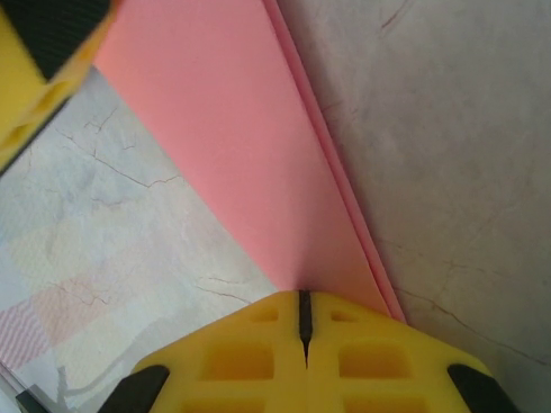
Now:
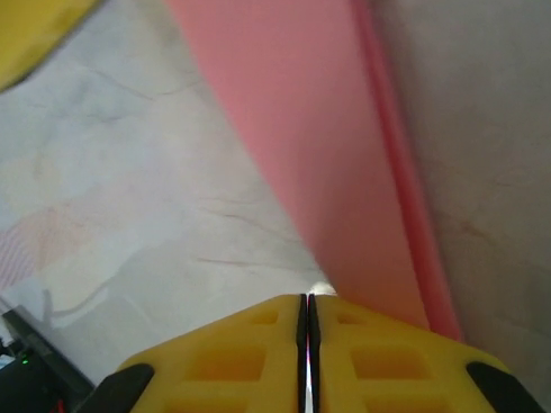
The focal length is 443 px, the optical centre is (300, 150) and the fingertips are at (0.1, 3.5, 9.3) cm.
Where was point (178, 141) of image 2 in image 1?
[174, 224]
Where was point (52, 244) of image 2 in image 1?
[64, 321]
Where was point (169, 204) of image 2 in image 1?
[169, 282]
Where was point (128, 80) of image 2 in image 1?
[126, 168]
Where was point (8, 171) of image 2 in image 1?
[22, 250]
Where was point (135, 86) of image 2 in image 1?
[132, 173]
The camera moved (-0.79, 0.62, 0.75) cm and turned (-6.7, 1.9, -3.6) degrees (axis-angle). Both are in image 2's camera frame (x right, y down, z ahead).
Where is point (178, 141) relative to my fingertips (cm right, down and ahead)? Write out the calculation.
In image 1: (174, 224)
Lens distortion: small
Corrected for the turn = (174, 224) rotated by (6.7, -1.9, 3.6) degrees = (157, 164)
Parallax in y = 164 - 141 = 23 px
Pixels from centre = 164 - 150 = 14 px
Depth = (focal length · move down - pixels from centre · move ahead) / parallax = (443 · 0.62 - 14 · 0.75) / 23 = (274.66 - 10.5) / 23 = 264.16 / 23 = 11.5 cm
Right of the camera = (x - centre x) · depth / focal length = (178 - 300) · 11.5 / 443 = -3.2 cm
Down from the camera = (y - centre y) · depth / focal length = (141 - 150) · 11.5 / 443 = -0.2 cm
Offset = (right, down, depth) - fingertips = (-3.2, -0.2, 11.5) - (0.1, 3.5, 9.3) = (-3.3, -3.7, 2.2) cm
Between the fingers? no
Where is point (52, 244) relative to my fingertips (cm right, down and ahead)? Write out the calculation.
In image 1: (64, 321)
Lens distortion: small
Corrected for the turn = (64, 321) rotated by (6.7, -1.9, 3.6) degrees = (45, 251)
Parallax in x = 45 - 52 = -7 px, too small to triangulate
Estimated depth ≈ 24.2 cm
Right of the camera ≈ -13.7 cm
Down from the camera ≈ 5.2 cm
Offset = (right, down, depth) - fingertips = (-13.7, 5.2, 24.2) - (0.1, 3.5, 9.3) = (-13.8, 1.7, 14.9) cm
Between the fingers? no
